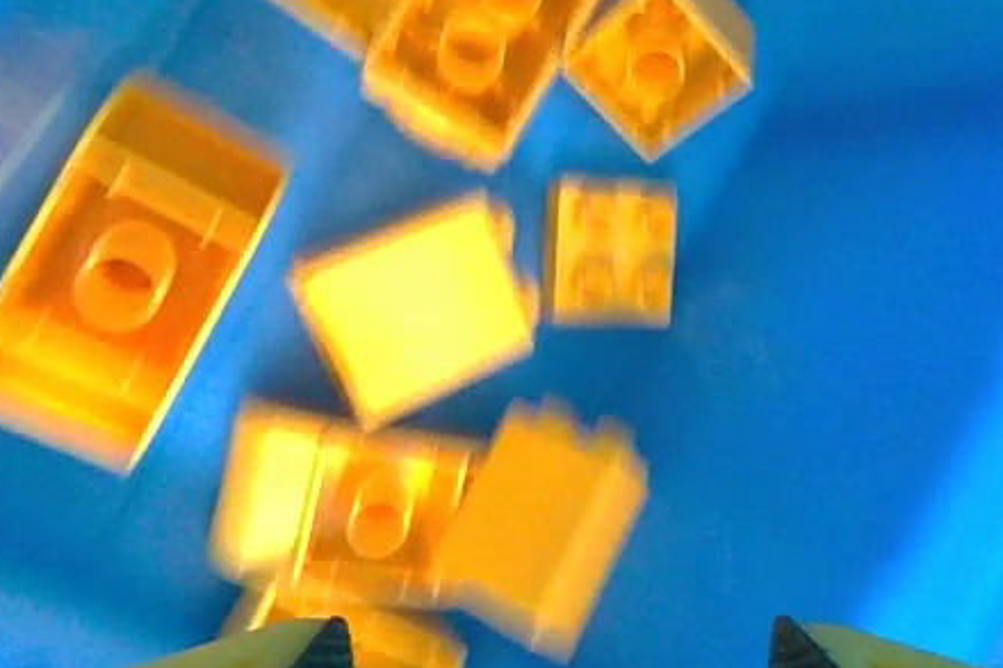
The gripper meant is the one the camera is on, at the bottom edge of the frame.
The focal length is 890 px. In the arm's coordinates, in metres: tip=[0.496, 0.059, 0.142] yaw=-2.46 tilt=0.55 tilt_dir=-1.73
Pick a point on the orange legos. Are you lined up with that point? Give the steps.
Orange legos: at (418, 302)
Going straight down, the gripper lands at: (362, 456)
Offset right in the picture ≈ 0.009 m
Offset up in the picture ≈ 0.032 m
Picture right, in the arm's axes = (cos(yaw), sin(yaw)) = (cos(-2.46), sin(-2.46)) = (-0.777, -0.630)
Picture up, in the arm's axes = (-sin(yaw), cos(yaw)) = (0.630, -0.777)
Move = offset right * picture right + offset up * picture up = 0.009 * (-0.777, -0.630) + 0.032 * (0.630, -0.777) = (0.013, -0.031) m
New position = tip + move = (0.496, 0.059) + (0.013, -0.031) = (0.509, 0.028) m
Length of the move = sqrt(0.013^2 + (-0.031)^2) = 0.034 m
Lined up (within 0.02 m)? 0.034 >= 0.02, so no
